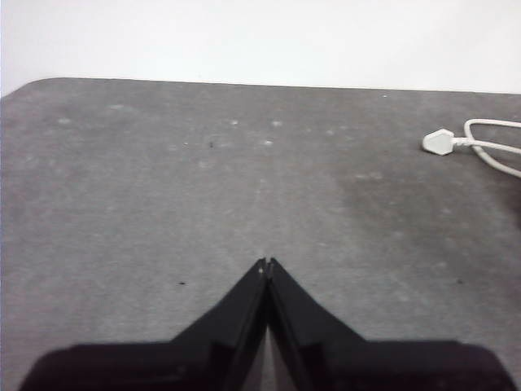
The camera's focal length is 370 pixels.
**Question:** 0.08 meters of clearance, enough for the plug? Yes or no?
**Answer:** Yes.

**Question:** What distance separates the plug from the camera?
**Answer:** About 0.496 meters.

